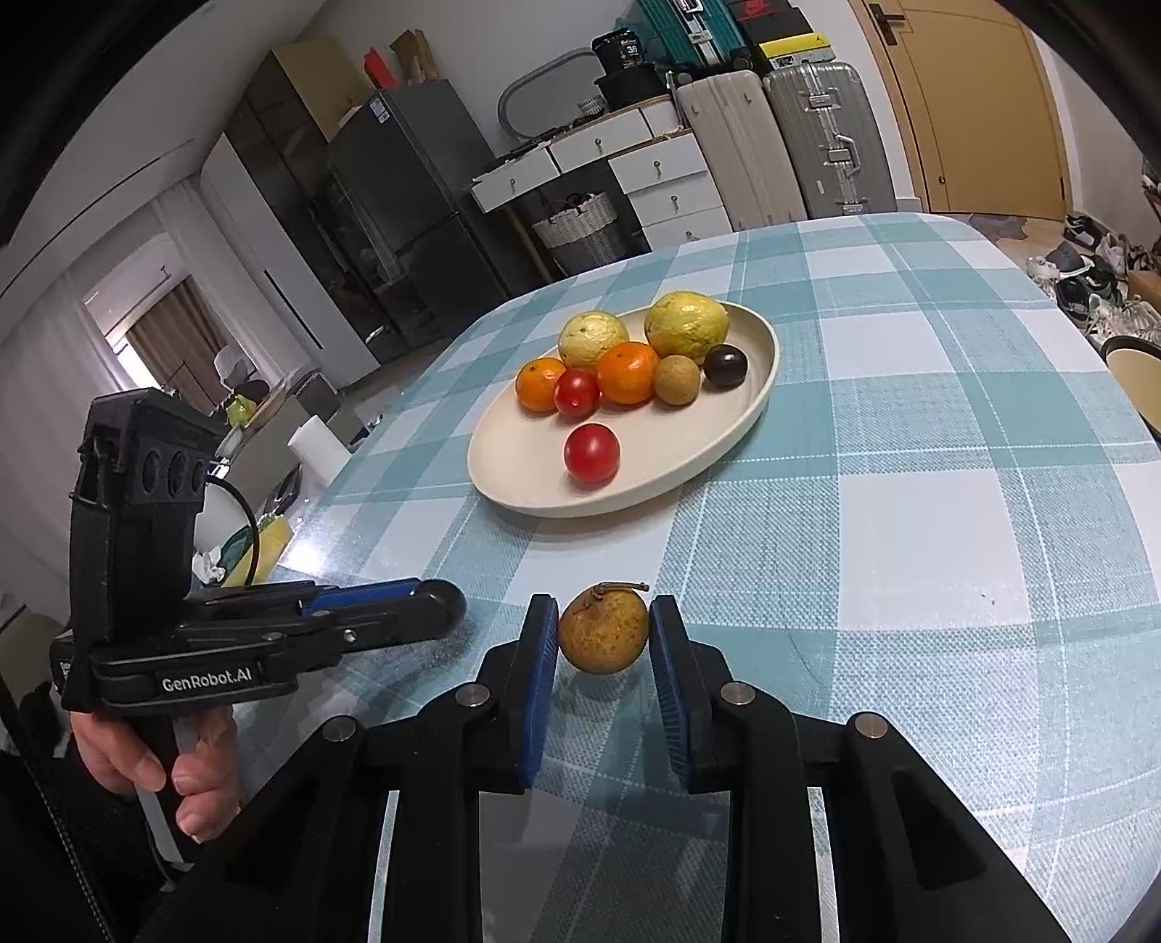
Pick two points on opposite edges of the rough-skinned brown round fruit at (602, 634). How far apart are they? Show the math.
Physical span: about 2.5 cm
Endpoints: (602, 675), (603, 583)
Apparent span = sqrt((603 - 602)^2 + (675 - 583)^2) = 92 px
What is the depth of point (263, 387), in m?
1.727
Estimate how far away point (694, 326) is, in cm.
23.8
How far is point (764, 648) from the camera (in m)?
0.141
